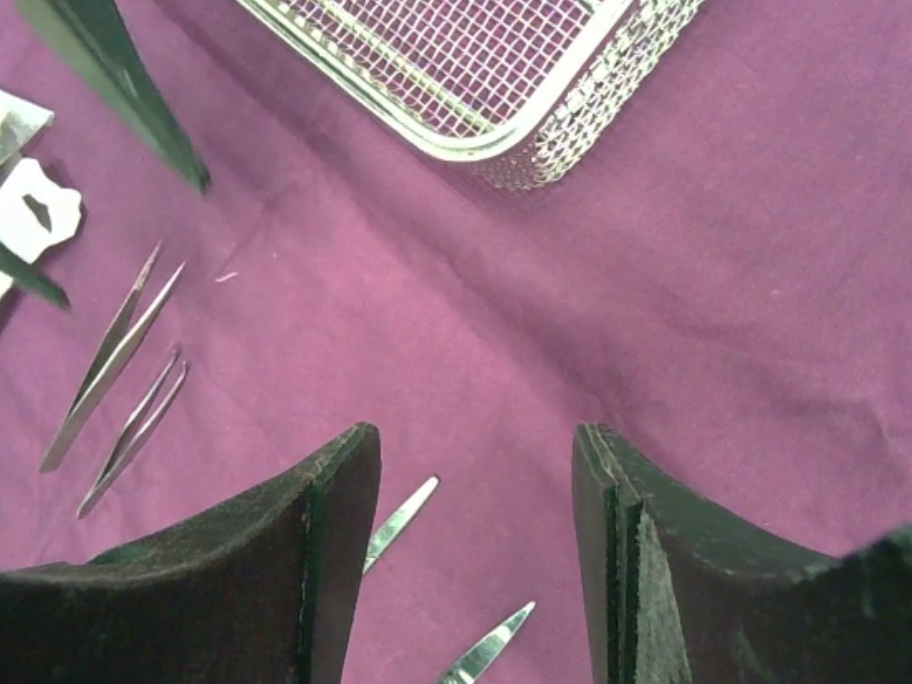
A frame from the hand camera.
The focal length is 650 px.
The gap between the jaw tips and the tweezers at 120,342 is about 235 millimeters.
